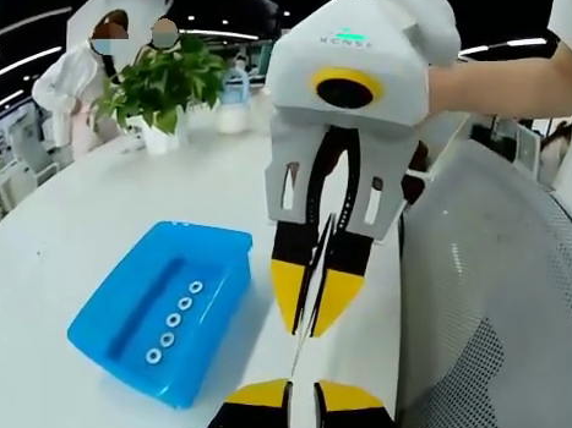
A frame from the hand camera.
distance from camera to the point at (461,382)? 13.7 centimeters
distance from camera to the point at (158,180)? 50.5 centimeters
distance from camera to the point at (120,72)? 50.8 centimeters
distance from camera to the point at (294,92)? 10.2 centimeters
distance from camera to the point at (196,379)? 15.9 centimeters
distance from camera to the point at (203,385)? 16.7 centimeters
